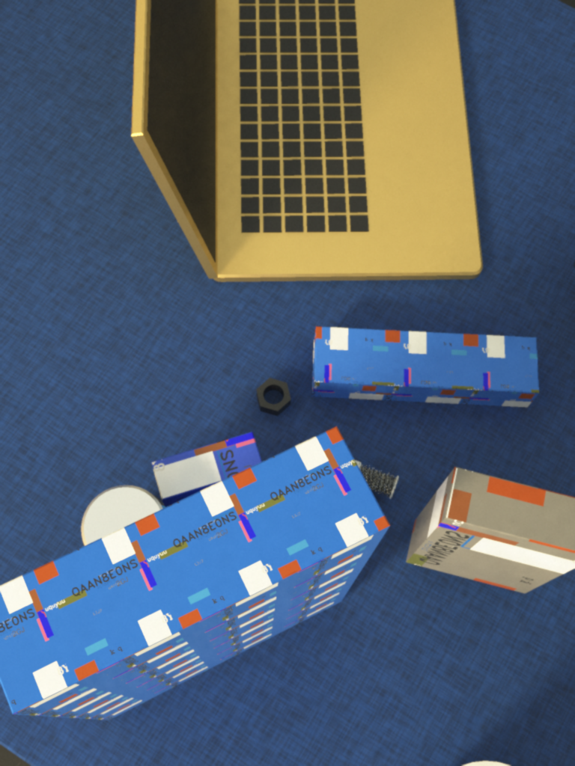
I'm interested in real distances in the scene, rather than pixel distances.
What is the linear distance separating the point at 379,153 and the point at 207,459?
34.5 cm

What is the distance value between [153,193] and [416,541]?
1.268 feet

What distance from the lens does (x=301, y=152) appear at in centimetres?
85.8

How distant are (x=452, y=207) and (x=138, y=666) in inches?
20.25

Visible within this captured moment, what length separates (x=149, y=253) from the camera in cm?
83.3

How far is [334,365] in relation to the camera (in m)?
0.76

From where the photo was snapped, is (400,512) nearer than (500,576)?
No

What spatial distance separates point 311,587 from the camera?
21.41 inches

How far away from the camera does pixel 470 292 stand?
829 mm

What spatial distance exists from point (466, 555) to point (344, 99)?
1.444ft

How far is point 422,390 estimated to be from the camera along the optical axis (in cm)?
76.7

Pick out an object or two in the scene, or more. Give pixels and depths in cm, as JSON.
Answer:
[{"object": "box", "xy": [424, 366], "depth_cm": 76.4}]

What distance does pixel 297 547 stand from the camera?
0.46m

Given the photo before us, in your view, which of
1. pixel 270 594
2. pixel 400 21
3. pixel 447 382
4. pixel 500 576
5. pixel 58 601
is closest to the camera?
pixel 58 601

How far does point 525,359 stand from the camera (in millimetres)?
769

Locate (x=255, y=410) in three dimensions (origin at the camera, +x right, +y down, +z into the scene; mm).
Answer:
(-26, 23, 787)

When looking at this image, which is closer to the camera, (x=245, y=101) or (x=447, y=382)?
(x=447, y=382)

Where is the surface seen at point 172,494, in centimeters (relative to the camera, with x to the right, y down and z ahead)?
(-8.1, 7.9, 67.5)
